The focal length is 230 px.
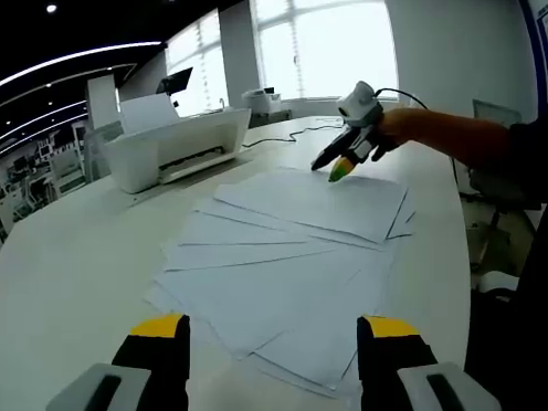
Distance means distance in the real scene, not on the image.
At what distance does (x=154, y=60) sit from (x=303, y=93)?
3.795m

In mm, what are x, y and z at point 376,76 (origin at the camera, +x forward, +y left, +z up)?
(1957, -1051, 1323)

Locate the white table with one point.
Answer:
(65, 288)

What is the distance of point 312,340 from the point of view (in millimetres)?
145

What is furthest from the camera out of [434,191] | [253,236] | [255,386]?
[434,191]

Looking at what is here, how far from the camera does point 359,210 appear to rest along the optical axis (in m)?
0.314

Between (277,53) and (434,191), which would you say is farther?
(277,53)

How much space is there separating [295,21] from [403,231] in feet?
9.644

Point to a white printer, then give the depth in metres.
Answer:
(176, 146), 0.567 metres

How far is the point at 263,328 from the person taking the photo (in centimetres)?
16.0

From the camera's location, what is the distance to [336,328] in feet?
0.497

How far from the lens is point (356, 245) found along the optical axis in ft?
0.792

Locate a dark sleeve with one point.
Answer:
(534,156)

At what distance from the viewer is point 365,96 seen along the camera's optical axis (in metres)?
0.371

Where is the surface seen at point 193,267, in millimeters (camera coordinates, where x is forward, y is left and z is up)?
(236, 87, -68)

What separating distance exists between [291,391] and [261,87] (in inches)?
124.83

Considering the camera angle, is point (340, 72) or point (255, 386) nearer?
point (255, 386)

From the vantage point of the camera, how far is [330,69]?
221.4cm

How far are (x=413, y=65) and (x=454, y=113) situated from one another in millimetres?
593

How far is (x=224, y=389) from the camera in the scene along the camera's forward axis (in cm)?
11.3
